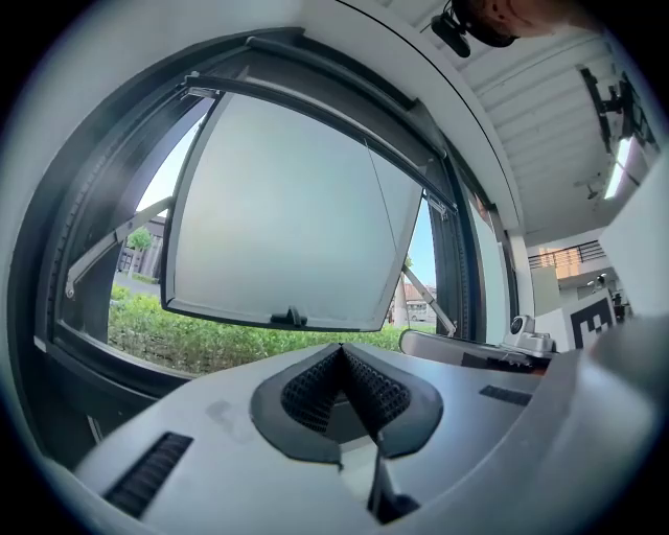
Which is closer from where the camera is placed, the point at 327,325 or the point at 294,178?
the point at 294,178

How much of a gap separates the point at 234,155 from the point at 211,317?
47.1cm

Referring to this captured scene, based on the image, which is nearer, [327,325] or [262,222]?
[262,222]

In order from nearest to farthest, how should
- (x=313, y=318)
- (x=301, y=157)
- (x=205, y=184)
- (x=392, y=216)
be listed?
(x=205, y=184), (x=301, y=157), (x=313, y=318), (x=392, y=216)

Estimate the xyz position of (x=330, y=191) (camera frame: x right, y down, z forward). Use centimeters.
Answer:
(-2.2, -23.9, 48.4)

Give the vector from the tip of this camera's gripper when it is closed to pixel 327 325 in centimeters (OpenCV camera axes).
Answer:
(-4.4, 16.5, 44.0)

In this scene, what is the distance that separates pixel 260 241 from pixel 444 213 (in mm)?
626

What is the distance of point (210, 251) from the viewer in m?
0.370

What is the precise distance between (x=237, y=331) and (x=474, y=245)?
1327 mm

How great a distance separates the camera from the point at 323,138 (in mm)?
435

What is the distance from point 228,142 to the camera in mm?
326

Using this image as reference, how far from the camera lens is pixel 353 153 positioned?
1.598 feet

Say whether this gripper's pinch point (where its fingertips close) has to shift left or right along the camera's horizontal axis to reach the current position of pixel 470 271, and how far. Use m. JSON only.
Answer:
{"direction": "right", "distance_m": 0.398}

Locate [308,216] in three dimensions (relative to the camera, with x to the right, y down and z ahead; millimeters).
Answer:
(-89, -150, 471)

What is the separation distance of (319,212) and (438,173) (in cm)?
51.0

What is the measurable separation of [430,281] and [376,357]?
0.540 meters

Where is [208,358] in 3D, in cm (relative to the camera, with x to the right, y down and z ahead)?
(-88.5, 64.4, 80.9)

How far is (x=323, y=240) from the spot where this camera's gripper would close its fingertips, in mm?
419

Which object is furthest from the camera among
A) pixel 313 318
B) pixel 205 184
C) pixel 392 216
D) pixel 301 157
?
pixel 392 216

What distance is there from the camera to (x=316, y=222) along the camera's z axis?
484mm

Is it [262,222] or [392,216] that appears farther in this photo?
[392,216]

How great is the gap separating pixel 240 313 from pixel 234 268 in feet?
0.468

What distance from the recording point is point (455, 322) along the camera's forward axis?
15.39 inches

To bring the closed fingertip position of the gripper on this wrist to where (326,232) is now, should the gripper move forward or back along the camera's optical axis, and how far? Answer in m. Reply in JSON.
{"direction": "forward", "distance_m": 0.394}

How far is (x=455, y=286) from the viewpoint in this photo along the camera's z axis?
1.379ft

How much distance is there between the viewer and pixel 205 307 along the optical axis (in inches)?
14.96

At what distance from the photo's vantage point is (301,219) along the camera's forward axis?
0.463 m
